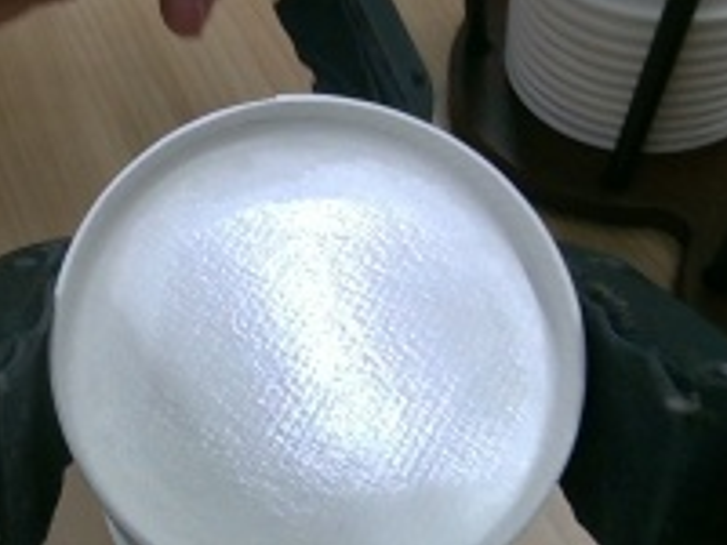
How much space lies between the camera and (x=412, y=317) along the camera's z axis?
0.076 m

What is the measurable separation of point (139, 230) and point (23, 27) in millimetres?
278

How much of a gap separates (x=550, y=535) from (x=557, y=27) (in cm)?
12.6

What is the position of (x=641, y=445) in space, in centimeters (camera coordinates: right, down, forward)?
(2.4, 1.5, 7.5)

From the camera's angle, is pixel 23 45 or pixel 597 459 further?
pixel 23 45

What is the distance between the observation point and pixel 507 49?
0.249 m

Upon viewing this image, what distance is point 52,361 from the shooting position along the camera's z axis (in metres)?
0.067

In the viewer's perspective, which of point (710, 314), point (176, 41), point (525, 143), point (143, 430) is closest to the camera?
point (143, 430)

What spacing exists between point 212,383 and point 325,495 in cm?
1.4

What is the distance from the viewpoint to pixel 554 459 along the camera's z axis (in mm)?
75

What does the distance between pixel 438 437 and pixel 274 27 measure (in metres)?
0.246

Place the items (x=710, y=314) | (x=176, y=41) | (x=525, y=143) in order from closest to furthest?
1. (x=710, y=314)
2. (x=525, y=143)
3. (x=176, y=41)

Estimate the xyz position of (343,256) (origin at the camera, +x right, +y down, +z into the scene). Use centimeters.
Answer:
(-0.2, -0.2, 7.6)

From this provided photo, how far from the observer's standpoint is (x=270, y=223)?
76mm

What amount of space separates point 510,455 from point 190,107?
0.740ft

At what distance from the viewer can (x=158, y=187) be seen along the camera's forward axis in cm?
7.4

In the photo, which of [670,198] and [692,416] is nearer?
[692,416]

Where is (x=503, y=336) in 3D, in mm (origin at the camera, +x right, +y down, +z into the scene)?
(13, 6, 78)

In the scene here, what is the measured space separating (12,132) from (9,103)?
1.6 centimetres

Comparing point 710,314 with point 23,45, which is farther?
point 23,45

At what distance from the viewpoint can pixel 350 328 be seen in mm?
74

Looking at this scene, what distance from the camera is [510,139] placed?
242mm

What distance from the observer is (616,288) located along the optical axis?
0.289 feet
